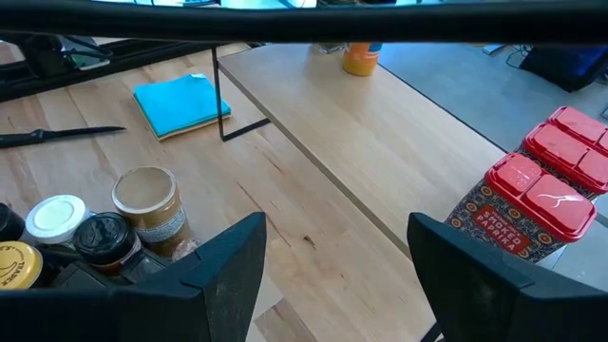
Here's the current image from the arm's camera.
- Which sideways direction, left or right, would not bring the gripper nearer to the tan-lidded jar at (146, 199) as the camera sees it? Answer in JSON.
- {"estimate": "right"}
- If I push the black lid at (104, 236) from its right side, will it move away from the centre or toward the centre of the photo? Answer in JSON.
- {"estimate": "away from the centre"}
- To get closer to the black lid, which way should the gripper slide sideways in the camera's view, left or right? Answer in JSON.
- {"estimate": "left"}
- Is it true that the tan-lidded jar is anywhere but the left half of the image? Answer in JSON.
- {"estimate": "no"}
